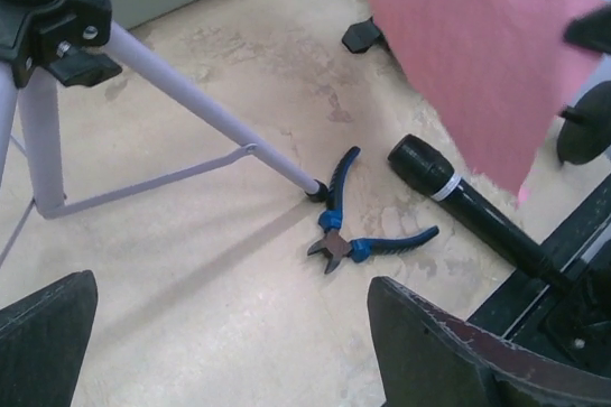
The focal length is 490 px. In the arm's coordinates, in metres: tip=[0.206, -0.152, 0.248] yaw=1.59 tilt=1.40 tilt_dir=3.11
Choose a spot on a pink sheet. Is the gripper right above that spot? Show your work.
Pink sheet: pixel (474, 9)
Spot straight below the gripper: (147, 405)
Error right in the picture ≈ 0.176 m
Error up in the picture ≈ 0.235 m
Picture right, in the arm's axes = (cos(yaw), sin(yaw)) = (cos(1.59), sin(1.59)) = (-0.019, 1.000)
Picture up, in the arm's axes = (-sin(yaw), cos(yaw)) = (-1.000, -0.019)
Move = error right · picture right + error up · picture up = 0.176 · (-0.019, 1.000) + 0.235 · (-1.000, -0.019) = (-0.238, 0.172) m
Goal = tip + move = (0.206, -0.152) + (-0.238, 0.172) = (-0.032, 0.020) m
Distance to move = √((-0.238)² + 0.172²) = 0.294 m
Lined up (within 0.02 m)? 0.294 ≥ 0.02, so no
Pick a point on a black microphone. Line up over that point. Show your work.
Black microphone: pixel (418, 162)
Spot straight below the gripper: (147, 405)
Error right in the picture ≈ 0.242 m
Error up in the picture ≈ 0.238 m
Picture right, in the arm's axes = (cos(yaw), sin(yaw)) = (cos(1.59), sin(1.59)) = (-0.019, 1.000)
Picture up, in the arm's axes = (-sin(yaw), cos(yaw)) = (-1.000, -0.019)
Move = error right · picture right + error up · picture up = 0.242 · (-0.019, 1.000) + 0.238 · (-1.000, -0.019) = (-0.243, 0.237) m
Goal = tip + move = (0.206, -0.152) + (-0.243, 0.237) = (-0.037, 0.085) m
Distance to move = √((-0.243)² + 0.237²) = 0.339 m
Lined up to begin with (within 0.02 m)? 0.339 ≥ 0.02, so no
